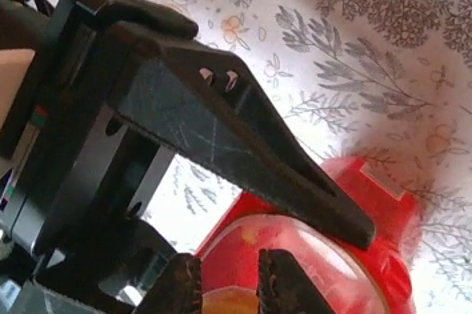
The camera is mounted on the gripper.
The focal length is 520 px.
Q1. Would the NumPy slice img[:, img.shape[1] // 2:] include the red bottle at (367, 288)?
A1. Yes.

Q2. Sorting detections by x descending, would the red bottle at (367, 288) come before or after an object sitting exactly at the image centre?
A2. Before.

